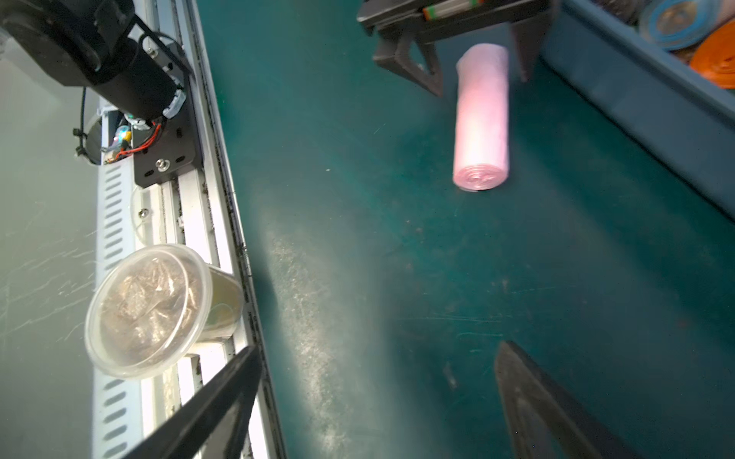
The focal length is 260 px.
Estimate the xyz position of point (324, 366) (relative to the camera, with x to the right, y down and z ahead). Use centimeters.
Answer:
(-3.2, 10.6, 19.9)

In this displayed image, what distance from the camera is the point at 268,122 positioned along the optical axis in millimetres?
295

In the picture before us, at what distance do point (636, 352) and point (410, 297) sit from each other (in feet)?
0.509

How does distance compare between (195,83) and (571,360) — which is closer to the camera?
(571,360)

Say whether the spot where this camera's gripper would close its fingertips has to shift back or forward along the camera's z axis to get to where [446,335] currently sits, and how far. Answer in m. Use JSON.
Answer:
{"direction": "forward", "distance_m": 0.101}

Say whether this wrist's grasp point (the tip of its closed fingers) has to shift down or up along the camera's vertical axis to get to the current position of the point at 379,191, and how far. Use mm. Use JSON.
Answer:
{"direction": "up", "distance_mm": 77}

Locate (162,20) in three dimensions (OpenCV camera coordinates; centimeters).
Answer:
(-30.7, -28.1, 38.8)

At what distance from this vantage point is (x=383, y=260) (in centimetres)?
22.2

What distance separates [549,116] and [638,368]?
202 mm

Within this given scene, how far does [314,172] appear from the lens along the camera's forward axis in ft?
0.863

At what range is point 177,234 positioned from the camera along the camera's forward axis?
0.260 meters

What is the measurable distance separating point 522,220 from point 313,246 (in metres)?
0.182

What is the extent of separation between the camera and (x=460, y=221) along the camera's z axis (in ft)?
0.738

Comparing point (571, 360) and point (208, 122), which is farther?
point (208, 122)

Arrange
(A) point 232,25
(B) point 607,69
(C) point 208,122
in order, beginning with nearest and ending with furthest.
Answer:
(B) point 607,69, (C) point 208,122, (A) point 232,25

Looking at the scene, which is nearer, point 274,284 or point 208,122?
point 274,284

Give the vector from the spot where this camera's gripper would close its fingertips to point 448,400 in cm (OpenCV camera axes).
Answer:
(5.3, 6.7, 8.7)

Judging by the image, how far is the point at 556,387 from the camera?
0.072m

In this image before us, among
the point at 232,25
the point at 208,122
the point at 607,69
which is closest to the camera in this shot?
the point at 607,69

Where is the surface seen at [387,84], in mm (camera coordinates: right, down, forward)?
(25, -143, 291)

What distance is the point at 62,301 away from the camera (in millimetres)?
248

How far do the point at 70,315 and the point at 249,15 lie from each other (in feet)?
1.305

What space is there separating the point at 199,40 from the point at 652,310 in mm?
565

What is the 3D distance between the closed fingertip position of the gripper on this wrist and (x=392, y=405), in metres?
0.117

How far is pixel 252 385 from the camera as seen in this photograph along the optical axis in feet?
0.316

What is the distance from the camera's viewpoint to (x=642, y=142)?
221 millimetres

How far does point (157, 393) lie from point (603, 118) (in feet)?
1.478
